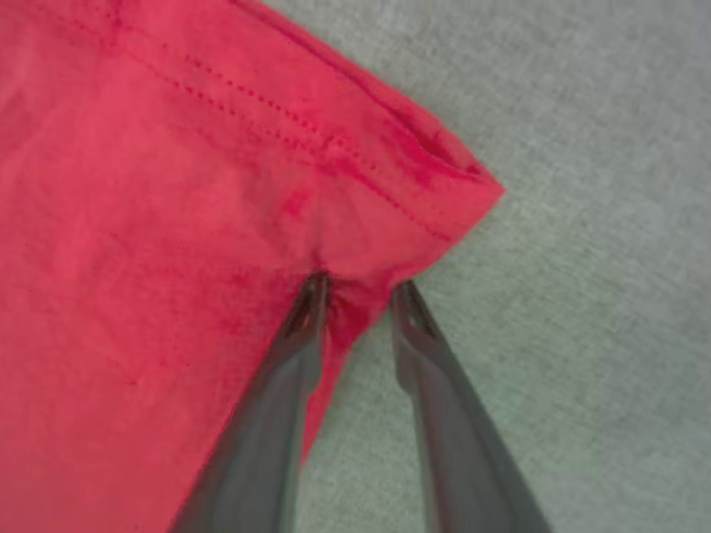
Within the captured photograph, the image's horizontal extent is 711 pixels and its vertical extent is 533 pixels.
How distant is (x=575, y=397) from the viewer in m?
0.094

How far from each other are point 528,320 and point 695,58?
2.71 inches

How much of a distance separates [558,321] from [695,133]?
0.172 feet

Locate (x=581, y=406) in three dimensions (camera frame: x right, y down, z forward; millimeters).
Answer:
(60, 37, 95)

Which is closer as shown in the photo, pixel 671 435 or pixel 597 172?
pixel 597 172

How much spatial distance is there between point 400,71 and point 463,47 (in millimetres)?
14

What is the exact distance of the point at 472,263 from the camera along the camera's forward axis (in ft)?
0.285

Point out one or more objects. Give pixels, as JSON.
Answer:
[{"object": "garment", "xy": [104, 223]}]

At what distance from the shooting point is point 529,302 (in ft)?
0.287

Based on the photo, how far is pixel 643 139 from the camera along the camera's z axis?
0.079 metres

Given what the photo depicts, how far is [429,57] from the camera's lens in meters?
0.076

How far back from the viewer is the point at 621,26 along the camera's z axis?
0.240ft

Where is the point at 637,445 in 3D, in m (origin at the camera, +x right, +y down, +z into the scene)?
(0.080, 0.051, 0.100)

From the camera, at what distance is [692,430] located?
0.100 m

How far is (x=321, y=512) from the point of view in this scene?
10.2cm
